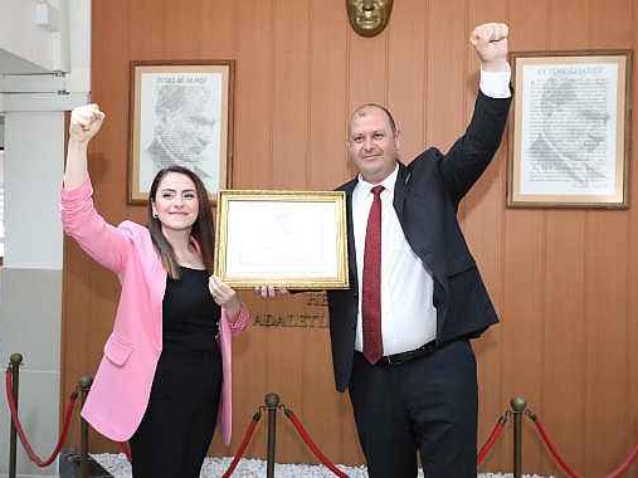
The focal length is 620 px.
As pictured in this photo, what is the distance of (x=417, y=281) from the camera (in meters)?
2.10

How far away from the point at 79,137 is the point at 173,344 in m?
0.73

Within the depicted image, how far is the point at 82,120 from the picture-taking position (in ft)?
6.34

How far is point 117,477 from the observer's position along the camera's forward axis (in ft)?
11.4

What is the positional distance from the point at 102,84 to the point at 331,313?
7.49ft

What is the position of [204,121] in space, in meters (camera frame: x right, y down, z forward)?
(-0.66, -0.68, 3.58)

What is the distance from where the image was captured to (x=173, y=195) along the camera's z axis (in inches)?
85.1

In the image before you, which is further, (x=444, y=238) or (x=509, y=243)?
(x=509, y=243)

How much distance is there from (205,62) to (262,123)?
0.48 meters

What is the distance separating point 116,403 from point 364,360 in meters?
0.84

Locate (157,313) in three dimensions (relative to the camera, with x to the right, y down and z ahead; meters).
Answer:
(-0.53, 0.25, 2.05)

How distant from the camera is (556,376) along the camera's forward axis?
336 centimetres

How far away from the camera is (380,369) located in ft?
6.97

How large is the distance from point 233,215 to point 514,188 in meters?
1.80

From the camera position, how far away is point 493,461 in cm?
341

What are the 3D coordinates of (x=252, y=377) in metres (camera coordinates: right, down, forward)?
(-0.39, 0.81, 3.60)

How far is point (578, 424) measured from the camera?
3347mm

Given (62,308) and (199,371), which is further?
(62,308)

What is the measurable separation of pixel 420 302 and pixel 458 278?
0.15 meters

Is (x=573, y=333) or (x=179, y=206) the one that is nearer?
(x=179, y=206)

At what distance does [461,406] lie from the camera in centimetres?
203
